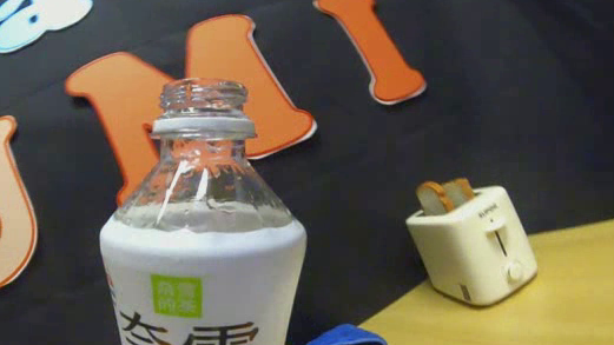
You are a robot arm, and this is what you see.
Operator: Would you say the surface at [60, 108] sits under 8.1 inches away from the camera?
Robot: No
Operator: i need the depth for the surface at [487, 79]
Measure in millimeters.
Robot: 755
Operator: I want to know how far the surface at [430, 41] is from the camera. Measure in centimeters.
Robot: 76.2
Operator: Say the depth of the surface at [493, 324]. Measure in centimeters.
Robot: 38.7
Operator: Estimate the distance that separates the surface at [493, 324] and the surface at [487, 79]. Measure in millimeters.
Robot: 592
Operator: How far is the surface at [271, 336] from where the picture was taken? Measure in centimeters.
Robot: 9.1
